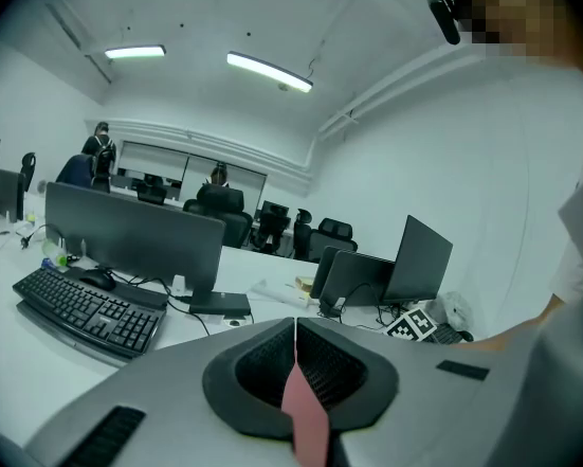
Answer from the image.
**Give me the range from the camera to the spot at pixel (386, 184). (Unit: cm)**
165.0 centimeters.

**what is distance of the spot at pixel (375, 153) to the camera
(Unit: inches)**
75.3 inches.

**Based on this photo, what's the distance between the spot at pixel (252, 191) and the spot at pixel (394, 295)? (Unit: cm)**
343.6 centimeters.

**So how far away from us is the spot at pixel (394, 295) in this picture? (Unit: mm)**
574 millimeters.

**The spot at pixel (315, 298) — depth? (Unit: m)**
0.641 meters.

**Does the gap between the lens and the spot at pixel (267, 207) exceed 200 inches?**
No.

